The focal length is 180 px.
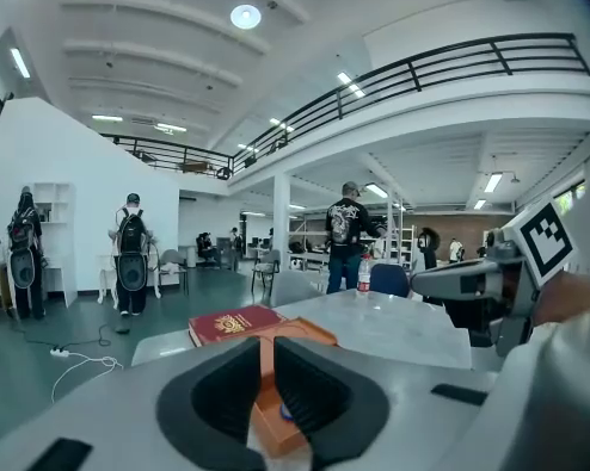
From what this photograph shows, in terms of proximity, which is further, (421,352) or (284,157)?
(284,157)

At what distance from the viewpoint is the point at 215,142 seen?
627.9 centimetres

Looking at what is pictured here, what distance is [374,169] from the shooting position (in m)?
3.511

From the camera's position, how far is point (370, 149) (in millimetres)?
2501

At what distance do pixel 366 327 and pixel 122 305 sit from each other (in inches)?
101.95

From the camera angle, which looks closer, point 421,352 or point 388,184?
point 421,352

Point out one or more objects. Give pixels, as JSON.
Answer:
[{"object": "box", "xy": [295, 333]}]

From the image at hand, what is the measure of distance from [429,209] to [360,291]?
6789 mm

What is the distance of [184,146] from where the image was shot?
4263 millimetres

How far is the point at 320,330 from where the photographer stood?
413mm

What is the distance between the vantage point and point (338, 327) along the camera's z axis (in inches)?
22.83

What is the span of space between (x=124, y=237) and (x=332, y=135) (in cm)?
309.1

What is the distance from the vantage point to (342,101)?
2.906 meters

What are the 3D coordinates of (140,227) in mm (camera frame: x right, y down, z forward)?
(-1759, -131, 1624)

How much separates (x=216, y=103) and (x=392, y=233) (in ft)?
23.265

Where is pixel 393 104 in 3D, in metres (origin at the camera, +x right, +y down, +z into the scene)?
(1.291, -1.664, 1.952)

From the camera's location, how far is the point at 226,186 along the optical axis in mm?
5104
